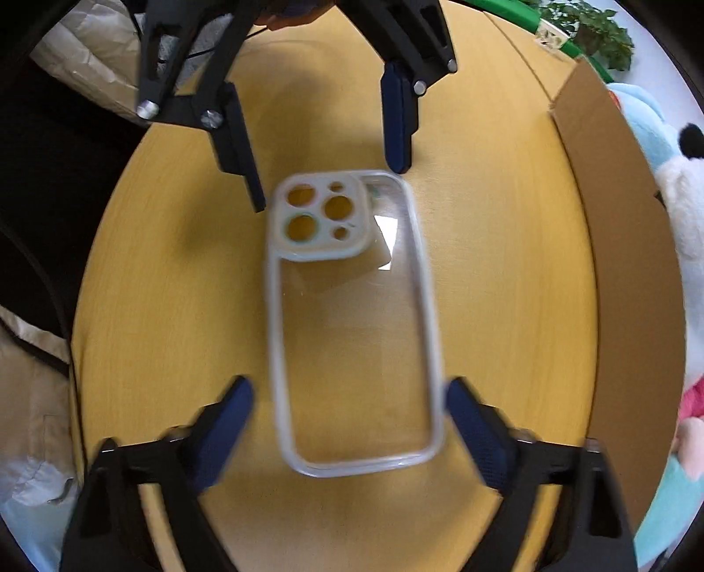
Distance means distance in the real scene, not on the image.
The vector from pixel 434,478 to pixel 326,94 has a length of twenty-nine centimetres.
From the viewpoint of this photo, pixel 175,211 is fifteen centimetres away.
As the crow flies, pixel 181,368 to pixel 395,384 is twelve centimetres.
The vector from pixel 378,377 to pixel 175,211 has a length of seventeen centimetres.
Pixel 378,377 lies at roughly fourteen centimetres from the camera.
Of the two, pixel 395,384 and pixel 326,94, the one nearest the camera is pixel 395,384.
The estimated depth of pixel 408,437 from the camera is thirteen centimetres.
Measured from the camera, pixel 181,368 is thirteen centimetres away.
